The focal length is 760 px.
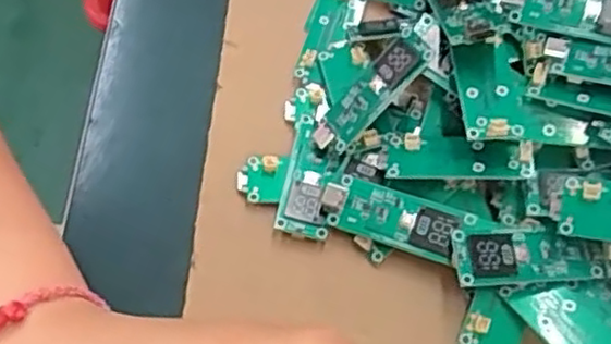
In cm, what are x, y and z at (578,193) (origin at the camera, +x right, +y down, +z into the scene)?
(8.7, 0.7, 24.6)

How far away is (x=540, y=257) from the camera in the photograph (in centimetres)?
24.9

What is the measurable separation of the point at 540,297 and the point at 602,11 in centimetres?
9.8

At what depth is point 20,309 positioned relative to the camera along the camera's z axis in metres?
0.182

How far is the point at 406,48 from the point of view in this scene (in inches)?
10.40

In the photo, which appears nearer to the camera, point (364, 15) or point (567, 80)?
point (567, 80)

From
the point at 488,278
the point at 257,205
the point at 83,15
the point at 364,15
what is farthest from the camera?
the point at 83,15

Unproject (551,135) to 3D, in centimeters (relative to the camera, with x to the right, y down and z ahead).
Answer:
(8.3, -1.2, 26.0)

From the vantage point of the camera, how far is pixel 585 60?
0.256 m

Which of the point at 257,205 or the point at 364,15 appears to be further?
the point at 364,15

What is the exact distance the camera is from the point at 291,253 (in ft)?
0.873

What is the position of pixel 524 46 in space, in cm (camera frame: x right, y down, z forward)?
(7.6, -4.4, 26.6)

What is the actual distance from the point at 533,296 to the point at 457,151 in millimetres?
54

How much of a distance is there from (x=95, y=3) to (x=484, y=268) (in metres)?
1.024

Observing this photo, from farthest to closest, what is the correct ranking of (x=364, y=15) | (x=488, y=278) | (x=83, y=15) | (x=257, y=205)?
1. (x=83, y=15)
2. (x=364, y=15)
3. (x=257, y=205)
4. (x=488, y=278)

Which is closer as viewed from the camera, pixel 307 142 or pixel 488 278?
pixel 488 278

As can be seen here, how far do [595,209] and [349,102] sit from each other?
0.294 ft

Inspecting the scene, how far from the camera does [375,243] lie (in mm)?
262

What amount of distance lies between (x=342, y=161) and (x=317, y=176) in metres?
0.011

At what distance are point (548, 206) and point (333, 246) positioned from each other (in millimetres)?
73

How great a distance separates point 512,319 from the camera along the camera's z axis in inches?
9.90

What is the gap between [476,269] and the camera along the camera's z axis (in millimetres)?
245

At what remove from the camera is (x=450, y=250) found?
251mm
